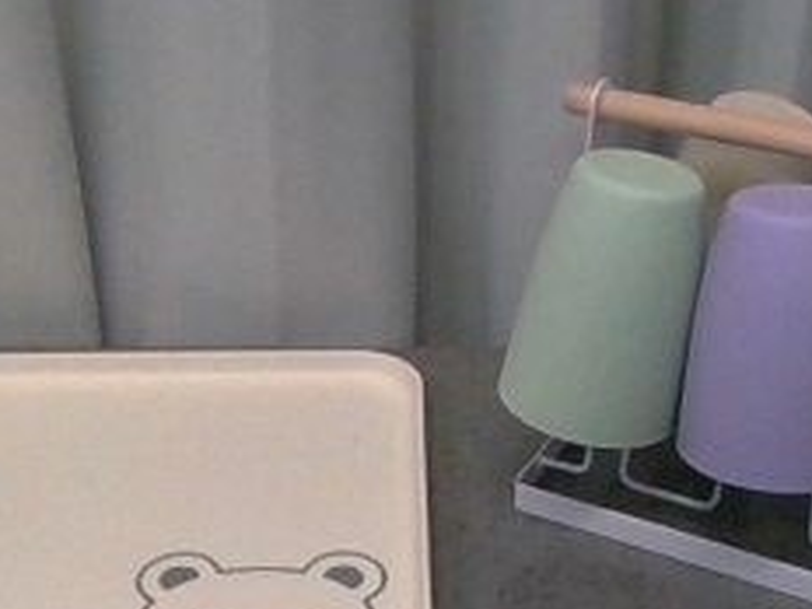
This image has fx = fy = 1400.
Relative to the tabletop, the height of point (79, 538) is 0 millimeters.
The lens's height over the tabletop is 363 millimeters.
